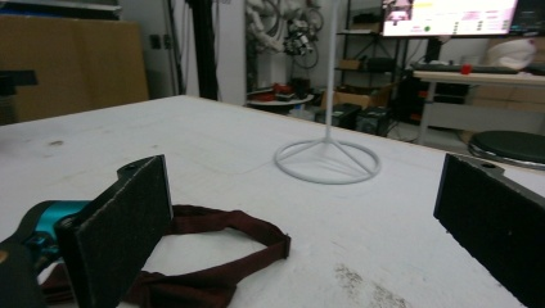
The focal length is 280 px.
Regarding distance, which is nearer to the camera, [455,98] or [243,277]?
[243,277]

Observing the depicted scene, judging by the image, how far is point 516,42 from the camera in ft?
4.597

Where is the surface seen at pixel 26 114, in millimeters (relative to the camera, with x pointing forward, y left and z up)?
(1515, 1343, 213)

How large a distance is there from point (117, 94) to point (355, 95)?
1.947 m

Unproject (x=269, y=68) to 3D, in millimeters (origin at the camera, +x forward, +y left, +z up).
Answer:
(3149, 33, 960)

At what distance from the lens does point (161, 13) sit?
206.1cm

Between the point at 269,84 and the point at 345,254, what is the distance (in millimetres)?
3140

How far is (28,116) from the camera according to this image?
1526mm

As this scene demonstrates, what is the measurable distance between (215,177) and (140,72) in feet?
6.190

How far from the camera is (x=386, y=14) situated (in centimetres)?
160.1

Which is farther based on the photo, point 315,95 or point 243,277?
point 315,95

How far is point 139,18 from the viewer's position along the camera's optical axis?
2.184 metres

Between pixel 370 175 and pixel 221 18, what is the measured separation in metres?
2.485

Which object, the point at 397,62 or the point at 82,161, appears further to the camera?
the point at 397,62

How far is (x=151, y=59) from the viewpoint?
2281 mm

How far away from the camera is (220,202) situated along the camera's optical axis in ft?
0.908

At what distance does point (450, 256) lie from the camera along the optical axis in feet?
0.678
